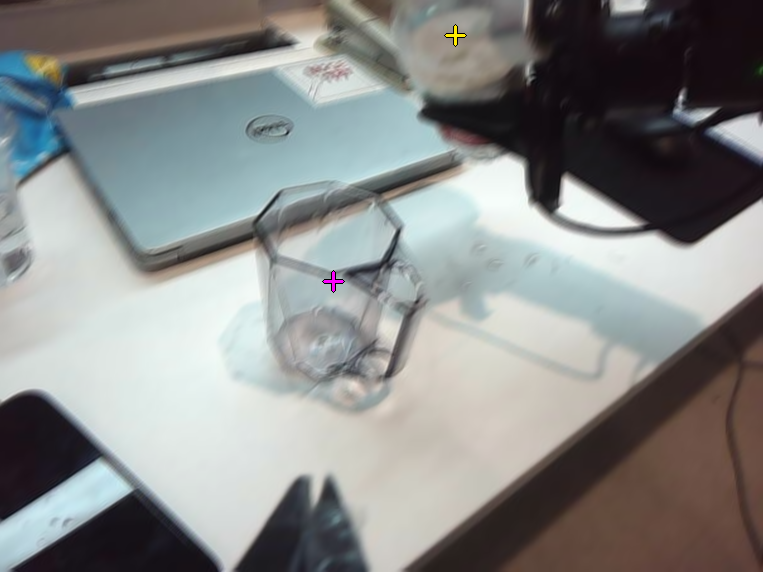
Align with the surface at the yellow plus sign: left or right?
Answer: right
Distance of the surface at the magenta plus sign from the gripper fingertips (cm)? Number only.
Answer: 20.1
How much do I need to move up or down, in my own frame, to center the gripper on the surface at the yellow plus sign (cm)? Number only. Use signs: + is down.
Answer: -4.0
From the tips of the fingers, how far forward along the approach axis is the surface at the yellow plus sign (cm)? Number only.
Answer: 27.0
